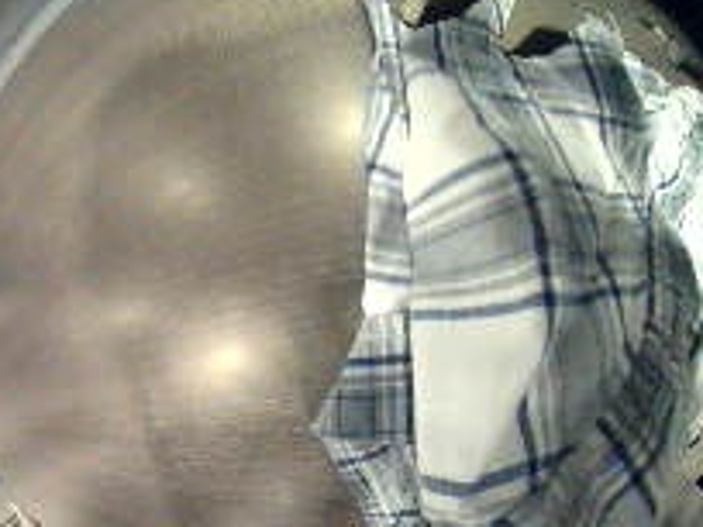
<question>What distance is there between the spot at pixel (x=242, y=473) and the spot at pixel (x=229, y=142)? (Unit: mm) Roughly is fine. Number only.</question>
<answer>144</answer>
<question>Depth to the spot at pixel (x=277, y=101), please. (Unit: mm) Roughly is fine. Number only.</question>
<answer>96</answer>
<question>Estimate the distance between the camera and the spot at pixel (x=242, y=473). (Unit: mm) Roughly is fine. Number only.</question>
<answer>84</answer>
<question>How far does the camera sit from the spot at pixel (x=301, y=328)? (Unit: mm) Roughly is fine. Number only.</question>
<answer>88</answer>
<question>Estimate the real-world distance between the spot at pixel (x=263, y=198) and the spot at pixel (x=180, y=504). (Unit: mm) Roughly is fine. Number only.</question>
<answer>170</answer>
